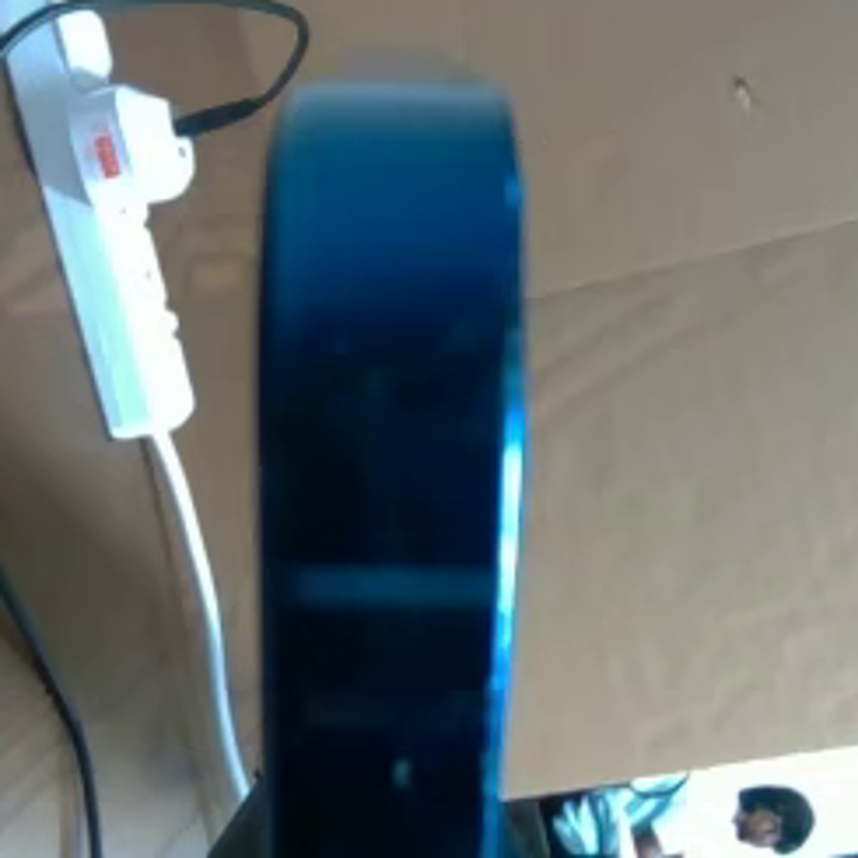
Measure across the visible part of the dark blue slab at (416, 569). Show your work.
Actual size ≈ 1.2 cm
Edges: (260, 569), (513, 569)
Size in pixels = 513 − 260 = 253 px
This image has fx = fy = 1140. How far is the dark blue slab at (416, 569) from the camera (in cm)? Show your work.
Depth = focal length × actual size ÷ size in pixels = 1140 × 1.2 ÷ 253 = 5.4 cm
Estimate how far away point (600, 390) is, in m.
0.916
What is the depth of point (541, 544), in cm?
94.8
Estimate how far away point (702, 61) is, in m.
0.856
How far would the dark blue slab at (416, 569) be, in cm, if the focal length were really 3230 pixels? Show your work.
Depth = focal length × actual size ÷ size in pixels = 3230 × 1.2 ÷ 253 = 15.3 cm
